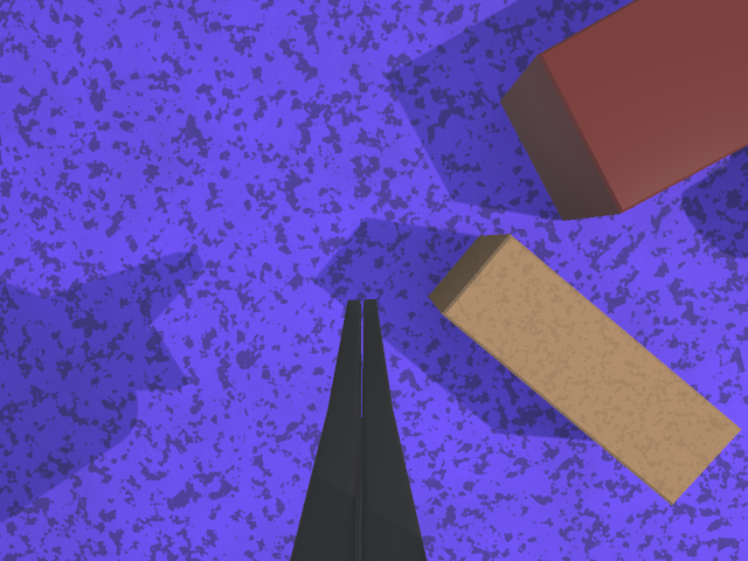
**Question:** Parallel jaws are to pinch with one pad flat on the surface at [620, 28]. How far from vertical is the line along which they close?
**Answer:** 0°

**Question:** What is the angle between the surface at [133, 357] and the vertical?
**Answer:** 90°

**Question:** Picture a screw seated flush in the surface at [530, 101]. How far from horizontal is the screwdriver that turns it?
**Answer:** 0°

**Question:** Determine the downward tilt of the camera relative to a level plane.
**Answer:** 86°

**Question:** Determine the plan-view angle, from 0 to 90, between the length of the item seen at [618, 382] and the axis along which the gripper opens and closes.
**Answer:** 41°

